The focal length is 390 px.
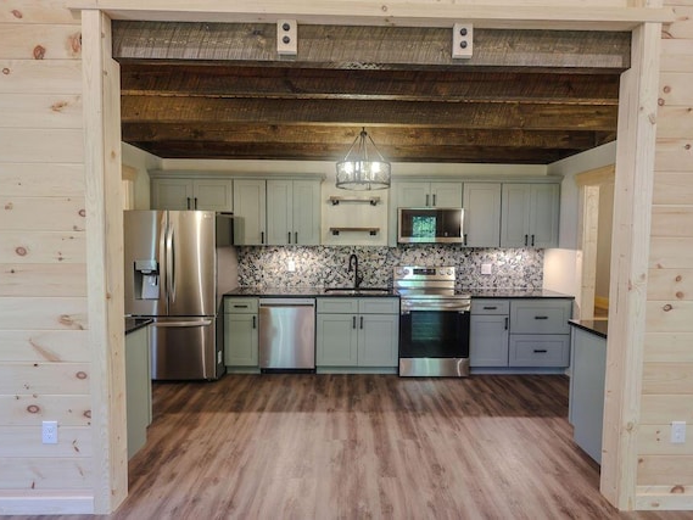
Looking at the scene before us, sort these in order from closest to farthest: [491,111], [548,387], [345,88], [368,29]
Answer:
[368,29]
[345,88]
[491,111]
[548,387]

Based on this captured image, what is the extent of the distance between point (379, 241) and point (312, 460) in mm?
2628

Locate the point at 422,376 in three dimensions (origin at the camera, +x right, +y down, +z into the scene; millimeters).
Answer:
(807, 1243, 4081)

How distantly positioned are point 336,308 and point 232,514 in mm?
2296

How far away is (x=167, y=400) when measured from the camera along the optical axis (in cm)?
351

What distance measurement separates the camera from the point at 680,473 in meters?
2.02

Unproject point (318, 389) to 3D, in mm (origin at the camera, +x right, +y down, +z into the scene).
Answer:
(-269, 1258, 3762)

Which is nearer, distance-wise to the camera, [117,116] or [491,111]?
[117,116]

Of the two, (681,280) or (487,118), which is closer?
(681,280)

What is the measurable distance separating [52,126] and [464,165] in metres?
4.00

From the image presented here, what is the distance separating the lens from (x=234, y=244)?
438cm

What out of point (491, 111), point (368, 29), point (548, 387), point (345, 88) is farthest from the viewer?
point (548, 387)

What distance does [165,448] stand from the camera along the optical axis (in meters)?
2.68

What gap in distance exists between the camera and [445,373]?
4.08 m

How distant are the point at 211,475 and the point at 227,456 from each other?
0.71 feet

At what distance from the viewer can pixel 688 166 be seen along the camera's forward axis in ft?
6.36

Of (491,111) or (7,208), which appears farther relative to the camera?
(491,111)

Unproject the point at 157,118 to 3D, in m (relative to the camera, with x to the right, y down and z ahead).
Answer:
(-1.56, -1.17, 3.22)

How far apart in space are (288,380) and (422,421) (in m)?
1.53

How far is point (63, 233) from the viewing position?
194cm

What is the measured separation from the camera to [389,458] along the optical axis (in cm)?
253

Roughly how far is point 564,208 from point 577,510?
3242mm

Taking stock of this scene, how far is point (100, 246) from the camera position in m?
1.91
